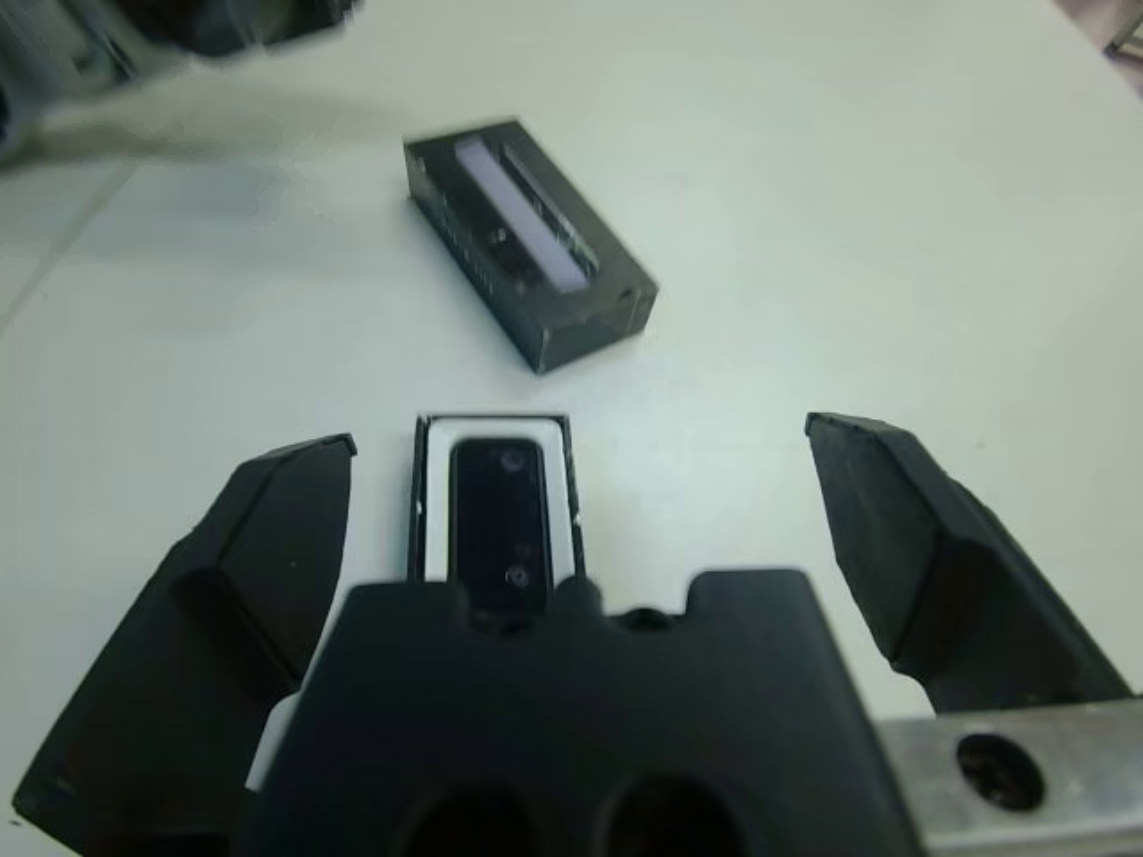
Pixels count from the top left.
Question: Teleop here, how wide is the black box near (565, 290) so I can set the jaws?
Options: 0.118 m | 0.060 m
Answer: 0.060 m

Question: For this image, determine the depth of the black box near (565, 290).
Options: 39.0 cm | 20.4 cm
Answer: 20.4 cm

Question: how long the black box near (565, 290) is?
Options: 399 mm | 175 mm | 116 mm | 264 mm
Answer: 116 mm

